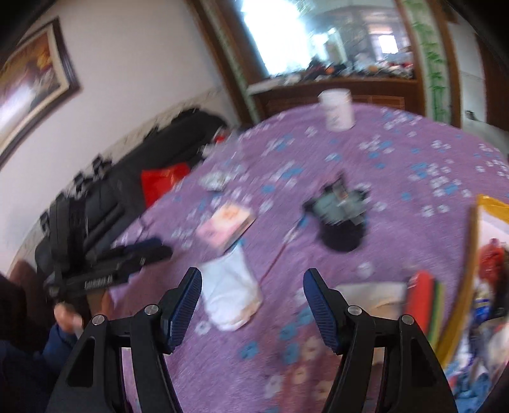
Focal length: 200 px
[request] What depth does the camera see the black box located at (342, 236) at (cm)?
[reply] approx. 19.5 centimetres
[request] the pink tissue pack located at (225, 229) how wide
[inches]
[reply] approx. 3.2 inches
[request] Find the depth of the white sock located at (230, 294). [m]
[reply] approx. 0.190 metres
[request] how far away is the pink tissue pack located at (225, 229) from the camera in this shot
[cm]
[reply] approx. 28.1 centimetres
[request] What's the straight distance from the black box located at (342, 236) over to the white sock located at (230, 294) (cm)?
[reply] approx. 13.3 centimetres
